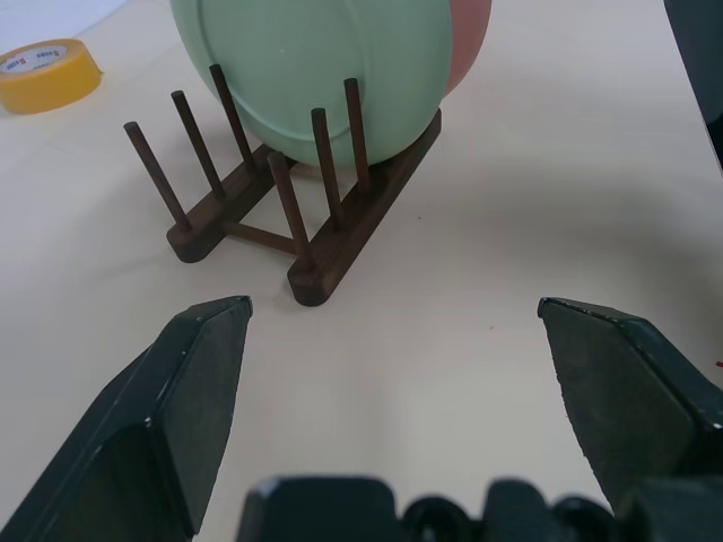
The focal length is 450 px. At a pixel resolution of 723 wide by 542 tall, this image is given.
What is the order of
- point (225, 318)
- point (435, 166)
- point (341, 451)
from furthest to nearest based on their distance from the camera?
point (435, 166), point (341, 451), point (225, 318)

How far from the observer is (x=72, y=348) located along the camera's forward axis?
24.9cm

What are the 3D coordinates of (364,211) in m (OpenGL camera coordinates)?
(0.002, 0.038, -0.271)

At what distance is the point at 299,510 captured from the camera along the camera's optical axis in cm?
4.6

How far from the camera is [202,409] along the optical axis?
0.239 feet

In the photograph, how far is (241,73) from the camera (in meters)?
0.269

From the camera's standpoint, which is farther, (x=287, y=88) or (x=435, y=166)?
(x=435, y=166)

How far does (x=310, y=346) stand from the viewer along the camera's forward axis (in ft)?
0.763

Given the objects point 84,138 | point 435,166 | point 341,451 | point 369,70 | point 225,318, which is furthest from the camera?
point 84,138

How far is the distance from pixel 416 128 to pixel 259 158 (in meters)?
0.125

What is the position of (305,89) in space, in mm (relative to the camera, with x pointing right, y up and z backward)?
(-32, 107, -255)

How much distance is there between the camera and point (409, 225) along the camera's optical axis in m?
0.285

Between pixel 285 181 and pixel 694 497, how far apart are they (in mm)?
180

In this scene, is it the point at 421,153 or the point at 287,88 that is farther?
the point at 421,153

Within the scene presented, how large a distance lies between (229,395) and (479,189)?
0.251 m

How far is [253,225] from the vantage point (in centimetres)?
30.2

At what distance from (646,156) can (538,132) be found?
75mm

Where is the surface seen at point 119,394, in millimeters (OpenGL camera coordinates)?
(-34, -17, -63)

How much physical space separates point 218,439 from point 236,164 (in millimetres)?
306

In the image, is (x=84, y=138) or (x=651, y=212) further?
(x=84, y=138)

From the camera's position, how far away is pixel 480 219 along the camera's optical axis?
28.1 centimetres

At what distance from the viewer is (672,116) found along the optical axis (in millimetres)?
331

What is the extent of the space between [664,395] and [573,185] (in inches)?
10.14
